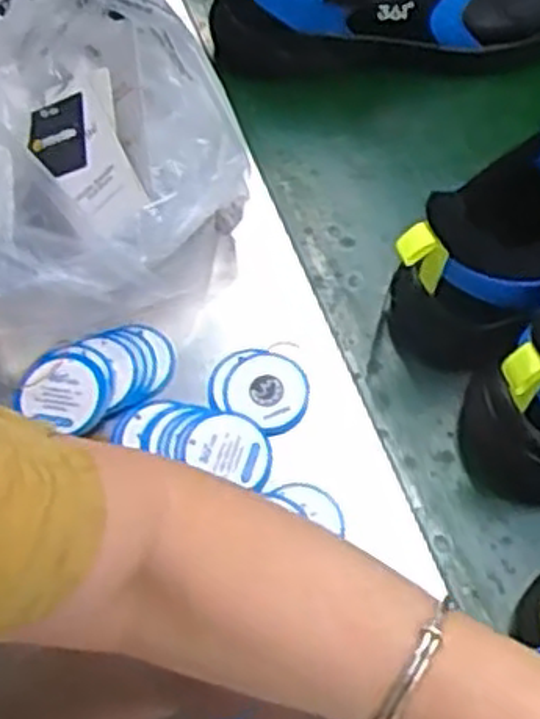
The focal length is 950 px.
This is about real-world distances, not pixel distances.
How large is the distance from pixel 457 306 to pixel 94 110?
0.24 metres

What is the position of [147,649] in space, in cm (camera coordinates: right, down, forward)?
(-4.8, 11.3, 38.2)

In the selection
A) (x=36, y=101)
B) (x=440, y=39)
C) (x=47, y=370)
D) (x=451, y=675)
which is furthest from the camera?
(x=440, y=39)

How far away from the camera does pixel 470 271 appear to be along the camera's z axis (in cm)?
51.5

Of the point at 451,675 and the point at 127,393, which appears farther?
the point at 127,393

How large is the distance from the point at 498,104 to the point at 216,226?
238 millimetres

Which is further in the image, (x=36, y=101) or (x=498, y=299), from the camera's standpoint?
(x=36, y=101)

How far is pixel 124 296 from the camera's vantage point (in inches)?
20.96

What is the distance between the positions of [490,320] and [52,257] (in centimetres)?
25.0

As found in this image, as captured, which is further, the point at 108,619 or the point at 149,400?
the point at 149,400

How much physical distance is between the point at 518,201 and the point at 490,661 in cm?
26.3

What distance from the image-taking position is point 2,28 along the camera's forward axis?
57.2 cm

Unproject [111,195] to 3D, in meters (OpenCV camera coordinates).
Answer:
(-0.092, -0.096, 0.550)

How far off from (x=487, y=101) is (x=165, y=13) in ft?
0.83

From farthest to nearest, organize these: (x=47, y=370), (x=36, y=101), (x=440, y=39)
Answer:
(x=440, y=39) → (x=36, y=101) → (x=47, y=370)

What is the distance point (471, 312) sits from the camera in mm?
547

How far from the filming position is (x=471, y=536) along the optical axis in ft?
1.75

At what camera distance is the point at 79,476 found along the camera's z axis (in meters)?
0.35

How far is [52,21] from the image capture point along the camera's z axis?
1.874 feet

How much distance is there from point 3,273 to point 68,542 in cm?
21.9

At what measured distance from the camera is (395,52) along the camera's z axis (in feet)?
2.16

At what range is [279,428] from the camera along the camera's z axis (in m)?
0.53

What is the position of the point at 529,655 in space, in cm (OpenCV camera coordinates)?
(10.1, 11.5, 37.8)
